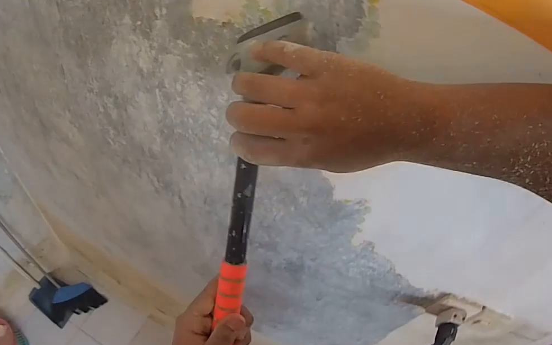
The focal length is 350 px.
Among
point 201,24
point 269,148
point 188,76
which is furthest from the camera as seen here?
point 188,76

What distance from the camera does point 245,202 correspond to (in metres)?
0.290

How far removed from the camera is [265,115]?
0.733ft

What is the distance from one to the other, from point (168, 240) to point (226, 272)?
56.1 cm

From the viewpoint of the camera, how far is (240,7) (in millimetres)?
294

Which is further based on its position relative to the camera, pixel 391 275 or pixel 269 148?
pixel 391 275

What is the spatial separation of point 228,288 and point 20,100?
71.7cm

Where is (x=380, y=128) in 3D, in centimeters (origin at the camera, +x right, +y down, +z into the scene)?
(7.0, -2.7, 22.1)

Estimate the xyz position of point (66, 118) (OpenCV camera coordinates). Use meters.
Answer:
(-0.419, -0.103, 0.598)

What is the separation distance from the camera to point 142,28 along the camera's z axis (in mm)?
352

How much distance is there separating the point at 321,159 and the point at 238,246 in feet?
0.373

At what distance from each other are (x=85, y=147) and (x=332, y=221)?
522 millimetres

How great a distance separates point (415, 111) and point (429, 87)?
0.064 ft

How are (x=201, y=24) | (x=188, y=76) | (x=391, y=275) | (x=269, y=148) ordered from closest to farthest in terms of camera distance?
(x=269, y=148)
(x=201, y=24)
(x=188, y=76)
(x=391, y=275)

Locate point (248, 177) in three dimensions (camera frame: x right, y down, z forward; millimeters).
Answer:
(-23, 4, 285)

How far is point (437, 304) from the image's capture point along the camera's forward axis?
51.7 cm

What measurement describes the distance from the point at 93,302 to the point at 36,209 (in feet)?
2.109

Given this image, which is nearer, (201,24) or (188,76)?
(201,24)

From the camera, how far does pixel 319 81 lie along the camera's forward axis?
21.9 cm

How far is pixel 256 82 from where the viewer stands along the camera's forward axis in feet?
0.726

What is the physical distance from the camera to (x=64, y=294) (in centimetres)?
157.3

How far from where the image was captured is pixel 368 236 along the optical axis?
47.0 cm
